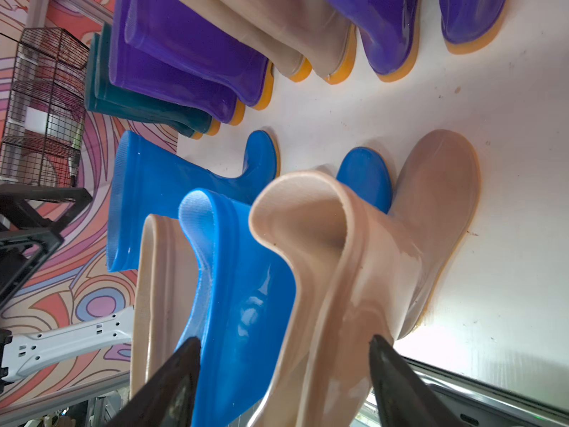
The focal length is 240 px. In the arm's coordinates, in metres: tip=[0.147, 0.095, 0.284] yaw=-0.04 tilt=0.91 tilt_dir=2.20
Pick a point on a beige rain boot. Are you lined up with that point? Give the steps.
Beige rain boot: at (168, 264)
Spot straight below the gripper: (312, 338)
Error right in the picture ≈ -0.156 m
Error up in the picture ≈ 0.031 m
Picture right, in the arm's axes = (cos(yaw), sin(yaw)) = (cos(-0.04), sin(-0.04)) = (0.999, -0.040)
Picture up, in the arm's axes = (-sin(yaw), cos(yaw)) = (0.040, 0.999)
Move = error right × picture right + error up × picture up = -0.156 × (0.999, -0.040) + 0.031 × (0.040, 0.999) = (-0.155, 0.037) m
New position = tip + move = (0.147, 0.095) + (-0.155, 0.037) = (-0.008, 0.132) m
Distance to move = √((-0.155)² + 0.037²) = 0.159 m
Lined up (within 0.02 m)? 0.159 ≥ 0.02, so no
